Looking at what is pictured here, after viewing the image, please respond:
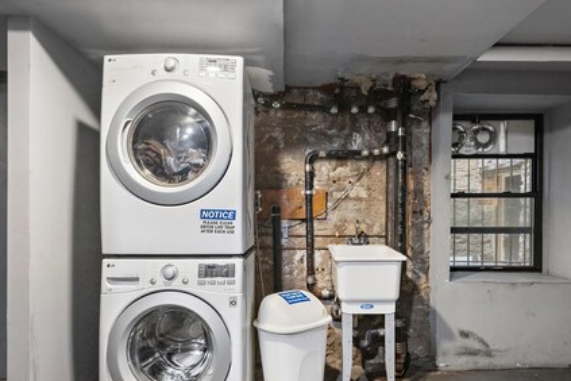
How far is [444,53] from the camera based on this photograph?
209 cm

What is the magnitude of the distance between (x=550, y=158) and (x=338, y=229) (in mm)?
1913

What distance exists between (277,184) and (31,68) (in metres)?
1.50

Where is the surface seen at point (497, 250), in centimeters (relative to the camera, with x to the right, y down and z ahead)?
(180, 52, 303)

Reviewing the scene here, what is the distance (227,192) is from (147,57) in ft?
2.30

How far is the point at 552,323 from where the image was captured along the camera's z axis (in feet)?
8.19

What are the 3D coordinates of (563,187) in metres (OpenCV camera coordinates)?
(2.17, -0.02, 2.80)

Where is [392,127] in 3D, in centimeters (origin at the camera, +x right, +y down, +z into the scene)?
(75, -43, 254)

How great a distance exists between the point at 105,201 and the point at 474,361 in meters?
2.57

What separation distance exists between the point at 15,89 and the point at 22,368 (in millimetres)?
1246

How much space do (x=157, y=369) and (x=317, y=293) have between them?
1.21 meters

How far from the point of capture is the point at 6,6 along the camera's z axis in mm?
1604

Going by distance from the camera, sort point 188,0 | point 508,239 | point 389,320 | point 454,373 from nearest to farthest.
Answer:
point 188,0, point 389,320, point 454,373, point 508,239

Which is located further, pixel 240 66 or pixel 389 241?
pixel 389 241

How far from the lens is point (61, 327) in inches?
71.6

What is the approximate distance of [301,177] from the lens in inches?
102

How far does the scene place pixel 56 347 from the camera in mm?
1772

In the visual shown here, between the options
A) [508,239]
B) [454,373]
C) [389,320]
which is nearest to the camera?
[389,320]

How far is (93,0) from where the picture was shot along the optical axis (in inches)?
60.8

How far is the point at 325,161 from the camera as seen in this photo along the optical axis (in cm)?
262

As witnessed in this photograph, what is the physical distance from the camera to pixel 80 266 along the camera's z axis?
6.57 feet

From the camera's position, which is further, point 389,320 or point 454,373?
point 454,373

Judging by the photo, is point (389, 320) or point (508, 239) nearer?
point (389, 320)
